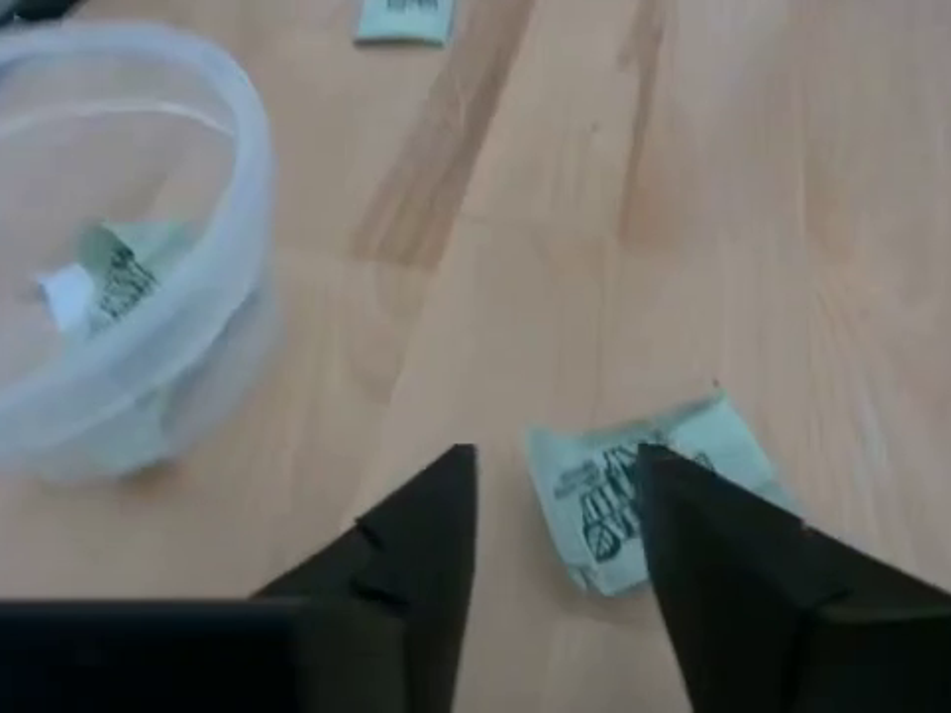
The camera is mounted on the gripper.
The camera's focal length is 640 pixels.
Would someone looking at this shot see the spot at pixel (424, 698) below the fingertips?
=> Yes.
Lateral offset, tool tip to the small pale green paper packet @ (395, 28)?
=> 46 mm to the left.
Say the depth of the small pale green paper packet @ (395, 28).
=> 230 mm.
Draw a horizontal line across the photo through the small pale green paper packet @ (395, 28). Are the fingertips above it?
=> No.
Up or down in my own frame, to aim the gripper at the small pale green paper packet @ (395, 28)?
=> Up.
